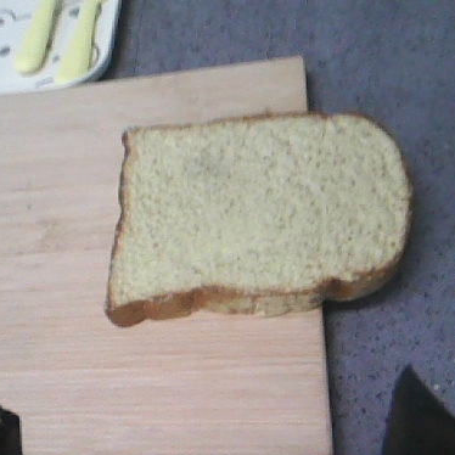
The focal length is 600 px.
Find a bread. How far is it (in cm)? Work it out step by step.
Pixel: (268, 215)
Opposite edges: (117, 226), (409, 204)
Size in pixels = √((409 − 117)² + (226 − 204)²) = 293 px
Actual size ≈ 13.8 cm
Distance = focal length × actual size ÷ size in pixels = 600 × 13.8 ÷ 293 = 28.3 cm
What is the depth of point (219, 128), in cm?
31.6
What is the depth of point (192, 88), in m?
0.361
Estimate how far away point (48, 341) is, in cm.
29.4
